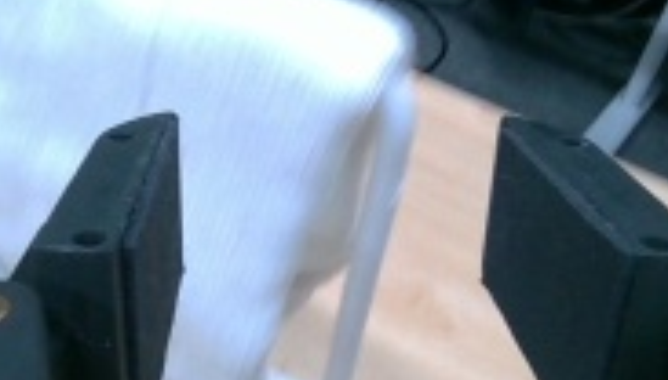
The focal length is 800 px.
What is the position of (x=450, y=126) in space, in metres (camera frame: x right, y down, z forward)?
(0.067, -0.038, 0.470)

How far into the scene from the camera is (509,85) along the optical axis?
5.678ft

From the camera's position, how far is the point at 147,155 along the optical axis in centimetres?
8.8

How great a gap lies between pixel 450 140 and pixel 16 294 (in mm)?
405

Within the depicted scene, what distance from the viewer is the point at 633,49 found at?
1935 millimetres

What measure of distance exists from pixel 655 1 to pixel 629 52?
0.128 meters

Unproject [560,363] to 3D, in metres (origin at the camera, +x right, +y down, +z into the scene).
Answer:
(0.024, 0.018, 0.087)

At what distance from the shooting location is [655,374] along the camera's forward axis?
0.078 meters

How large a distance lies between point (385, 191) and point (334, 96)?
2.6 cm

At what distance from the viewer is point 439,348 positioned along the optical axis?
0.347m

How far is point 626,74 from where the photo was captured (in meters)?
1.839

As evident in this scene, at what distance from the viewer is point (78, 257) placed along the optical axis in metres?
0.070

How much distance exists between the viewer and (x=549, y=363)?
0.292 ft

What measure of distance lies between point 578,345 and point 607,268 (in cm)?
1.0

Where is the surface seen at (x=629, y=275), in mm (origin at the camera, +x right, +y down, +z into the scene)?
(27, 8, 74)

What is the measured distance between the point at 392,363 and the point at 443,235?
86 millimetres

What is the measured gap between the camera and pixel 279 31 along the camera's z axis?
0.524 ft
